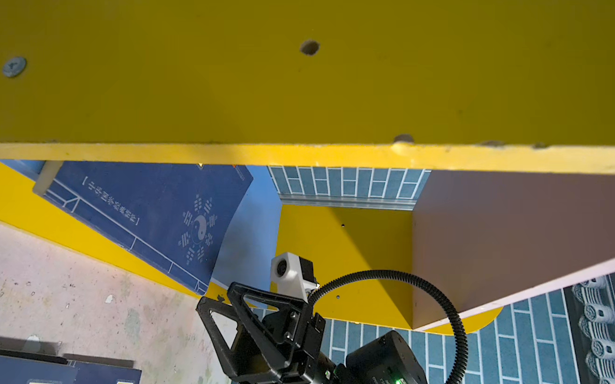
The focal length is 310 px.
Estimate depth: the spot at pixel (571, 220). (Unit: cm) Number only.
18.0

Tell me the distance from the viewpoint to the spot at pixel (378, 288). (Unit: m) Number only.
0.554

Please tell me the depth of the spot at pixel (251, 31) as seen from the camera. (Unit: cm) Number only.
12.3

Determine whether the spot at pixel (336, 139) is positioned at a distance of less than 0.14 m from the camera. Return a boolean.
True

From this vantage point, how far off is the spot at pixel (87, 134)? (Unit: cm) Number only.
11.2

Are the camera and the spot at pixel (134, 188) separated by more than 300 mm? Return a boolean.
False

